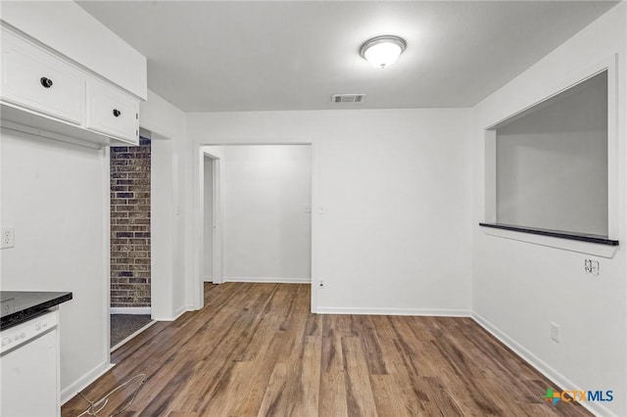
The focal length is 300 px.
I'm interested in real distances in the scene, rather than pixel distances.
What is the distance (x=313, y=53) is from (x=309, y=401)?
251 centimetres

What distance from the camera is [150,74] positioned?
2.69 metres

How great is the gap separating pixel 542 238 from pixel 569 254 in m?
0.27

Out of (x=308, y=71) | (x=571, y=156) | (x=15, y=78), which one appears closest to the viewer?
(x=15, y=78)

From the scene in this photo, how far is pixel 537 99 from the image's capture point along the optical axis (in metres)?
2.45

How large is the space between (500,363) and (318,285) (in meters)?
1.96

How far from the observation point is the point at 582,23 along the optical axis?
1925 millimetres

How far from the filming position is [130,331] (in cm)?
318

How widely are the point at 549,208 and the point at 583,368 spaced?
71.4 inches

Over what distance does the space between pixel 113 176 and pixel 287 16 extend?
315 cm

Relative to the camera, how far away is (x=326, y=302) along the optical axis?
3734mm

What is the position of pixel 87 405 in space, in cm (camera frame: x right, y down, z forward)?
(-149, 130, 198)

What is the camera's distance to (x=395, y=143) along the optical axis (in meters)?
3.69

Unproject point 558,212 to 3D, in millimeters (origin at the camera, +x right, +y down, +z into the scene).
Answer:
(2630, 47, 3211)

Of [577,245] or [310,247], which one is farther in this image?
[310,247]

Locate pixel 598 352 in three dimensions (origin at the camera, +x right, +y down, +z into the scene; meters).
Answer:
(1.81, 0.92, 1.91)

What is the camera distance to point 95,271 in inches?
91.6

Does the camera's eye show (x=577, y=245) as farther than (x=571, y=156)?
No

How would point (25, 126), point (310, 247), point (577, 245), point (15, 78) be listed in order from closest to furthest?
point (15, 78), point (25, 126), point (577, 245), point (310, 247)

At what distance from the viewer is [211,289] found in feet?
15.8

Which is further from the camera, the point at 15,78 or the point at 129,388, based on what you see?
the point at 129,388

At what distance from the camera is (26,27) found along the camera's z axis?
1444 mm

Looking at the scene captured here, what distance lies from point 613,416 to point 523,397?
444 millimetres
